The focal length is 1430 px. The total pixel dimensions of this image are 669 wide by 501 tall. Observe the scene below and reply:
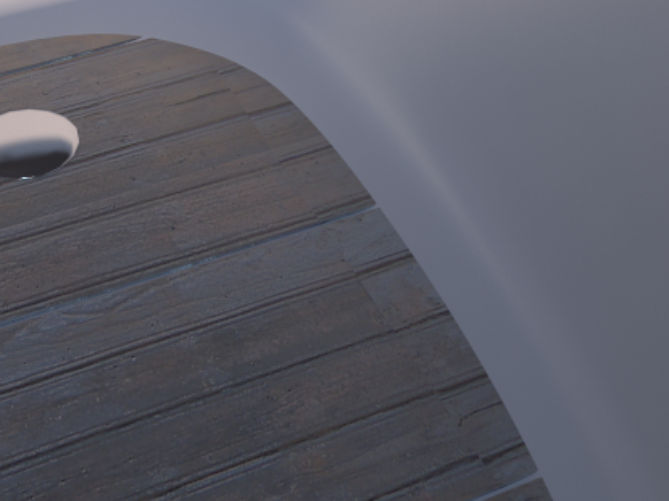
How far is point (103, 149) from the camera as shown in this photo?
1.64 metres

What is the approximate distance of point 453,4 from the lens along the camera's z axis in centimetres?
154

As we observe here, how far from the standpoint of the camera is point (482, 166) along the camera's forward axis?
59.2 inches

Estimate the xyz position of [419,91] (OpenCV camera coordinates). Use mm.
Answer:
(95, -177, 1593)

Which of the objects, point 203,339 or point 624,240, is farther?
point 203,339

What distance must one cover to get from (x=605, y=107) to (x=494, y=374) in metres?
0.28

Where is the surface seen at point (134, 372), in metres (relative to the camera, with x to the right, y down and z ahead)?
(-0.20, 0.12, 1.41)

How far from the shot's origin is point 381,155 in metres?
1.62

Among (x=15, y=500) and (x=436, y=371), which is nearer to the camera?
(x=15, y=500)

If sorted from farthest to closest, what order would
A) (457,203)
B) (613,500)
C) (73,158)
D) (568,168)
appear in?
(73,158), (457,203), (568,168), (613,500)

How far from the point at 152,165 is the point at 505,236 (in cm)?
42

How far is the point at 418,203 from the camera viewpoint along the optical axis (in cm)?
156

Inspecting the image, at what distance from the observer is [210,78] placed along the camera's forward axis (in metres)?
1.74

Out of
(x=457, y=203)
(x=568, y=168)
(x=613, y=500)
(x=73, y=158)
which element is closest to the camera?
(x=613, y=500)

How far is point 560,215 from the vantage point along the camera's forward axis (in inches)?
55.0

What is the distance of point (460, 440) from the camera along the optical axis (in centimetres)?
135

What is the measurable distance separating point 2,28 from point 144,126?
0.25 meters

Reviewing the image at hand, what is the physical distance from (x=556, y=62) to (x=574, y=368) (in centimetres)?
30

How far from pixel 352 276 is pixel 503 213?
0.17 metres

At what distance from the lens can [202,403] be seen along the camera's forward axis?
138cm

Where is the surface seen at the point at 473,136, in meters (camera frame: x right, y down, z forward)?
(0.15, -0.12, 1.52)

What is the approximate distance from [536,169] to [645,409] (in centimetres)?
29

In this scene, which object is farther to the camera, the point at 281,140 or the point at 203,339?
the point at 281,140
